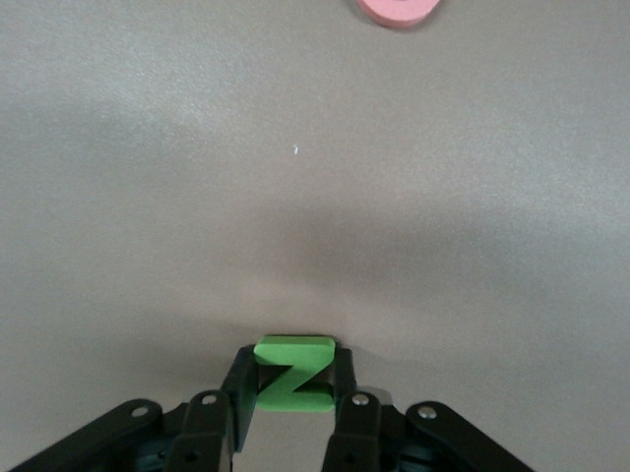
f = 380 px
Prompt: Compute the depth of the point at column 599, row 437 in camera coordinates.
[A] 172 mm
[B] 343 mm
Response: A

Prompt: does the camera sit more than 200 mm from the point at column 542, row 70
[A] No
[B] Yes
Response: A

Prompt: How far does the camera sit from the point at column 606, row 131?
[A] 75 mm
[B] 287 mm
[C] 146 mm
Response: C

